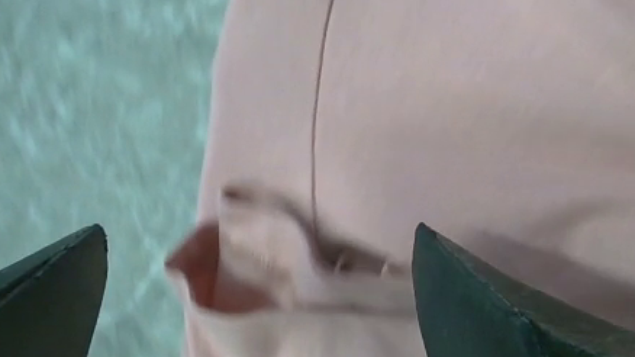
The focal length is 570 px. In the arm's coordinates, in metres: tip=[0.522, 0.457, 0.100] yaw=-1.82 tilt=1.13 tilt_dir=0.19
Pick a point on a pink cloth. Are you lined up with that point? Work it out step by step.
Pink cloth: at (476, 39)
Going straight down, the gripper lands at: (385, 237)
Gap right in the image ≈ 0.034 m
Gap up in the image ≈ 0.062 m
Image right, in the arm's axes = (cos(yaw), sin(yaw)) = (cos(-1.82), sin(-1.82)) = (-0.247, -0.969)
Image up, in the arm's axes = (-sin(yaw), cos(yaw)) = (0.969, -0.247)
Move = gap right × image right + gap up × image up = 0.034 × (-0.247, -0.969) + 0.062 × (0.969, -0.247) = (0.052, -0.048) m
Target = tip + move = (0.522, 0.457) + (0.052, -0.048) = (0.574, 0.409) m
Length of the move = √(0.052² + (-0.048)²) = 0.071 m
Lined up (within 0.02 m)? 0.071 ≥ 0.02, so no
